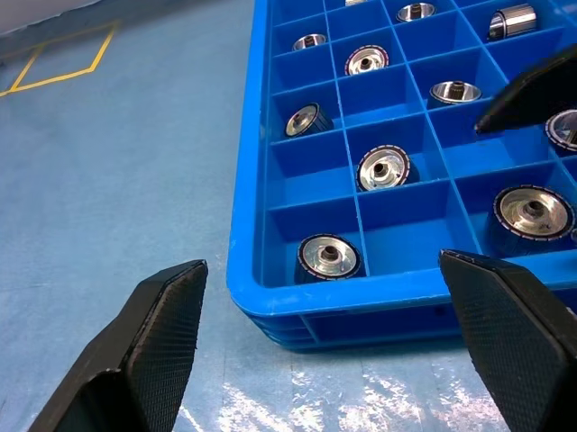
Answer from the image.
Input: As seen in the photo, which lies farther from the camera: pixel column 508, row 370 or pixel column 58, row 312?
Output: pixel column 58, row 312
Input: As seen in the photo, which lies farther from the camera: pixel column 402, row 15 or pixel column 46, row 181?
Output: pixel column 46, row 181
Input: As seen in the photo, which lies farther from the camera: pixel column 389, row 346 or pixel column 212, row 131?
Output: pixel column 212, row 131
